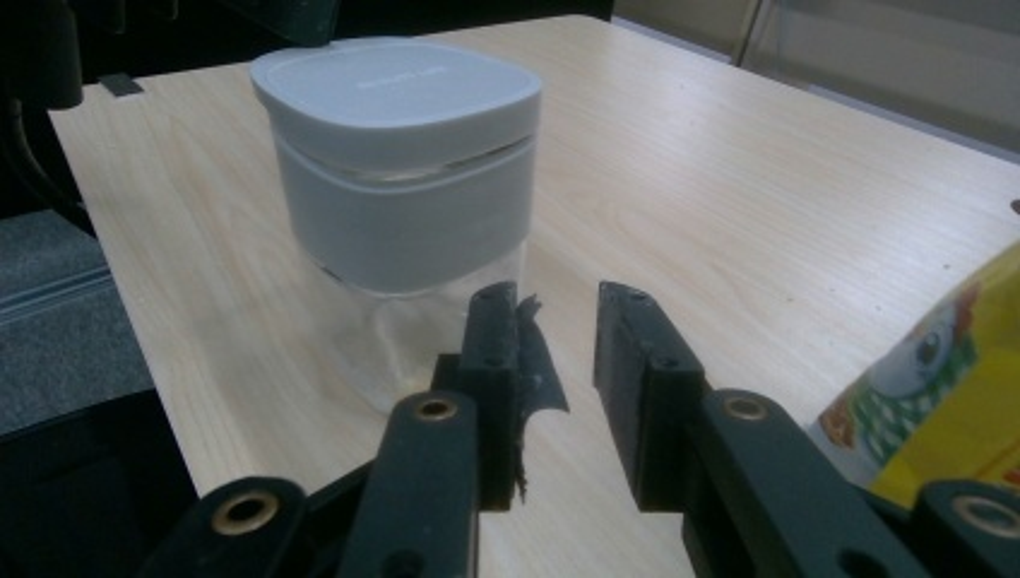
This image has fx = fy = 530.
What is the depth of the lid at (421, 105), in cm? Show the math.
Physical span ≈ 7.7 cm
Edge pixels: (265, 105), (537, 105)
Span in the image = 537 - 265 = 272 px
Distance from the camera = focal length * physical span / span in the image = 530 * 7.7 / 272 = 15.0 cm
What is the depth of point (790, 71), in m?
1.466
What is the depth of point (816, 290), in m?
0.282
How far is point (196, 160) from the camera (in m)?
0.339
